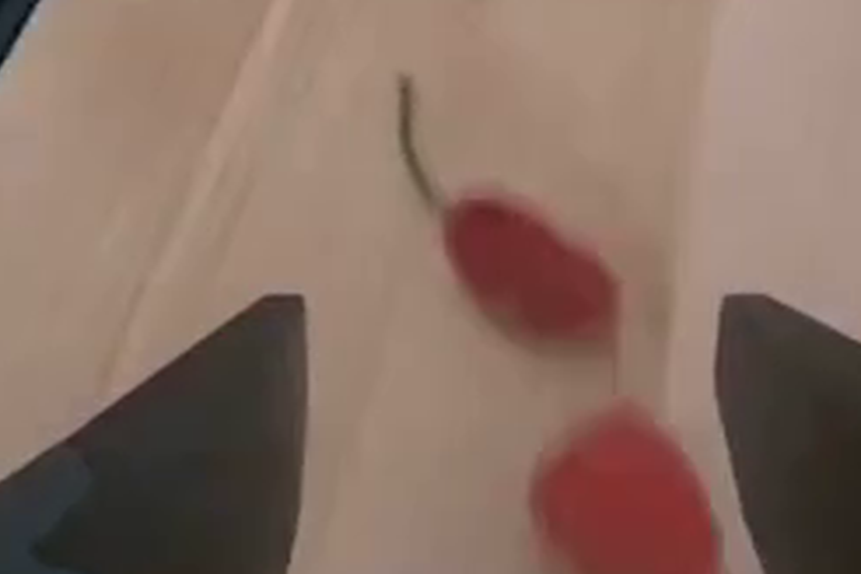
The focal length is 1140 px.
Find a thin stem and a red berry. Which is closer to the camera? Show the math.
Thin stem: at (407, 138), depth: about 21.9 cm
Red berry: at (624, 502), depth: about 16.0 cm
Compare the depths: 16.0 < 21.9
Closer: red berry
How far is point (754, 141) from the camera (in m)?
0.206
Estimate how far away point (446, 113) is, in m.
0.221
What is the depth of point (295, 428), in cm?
9.4
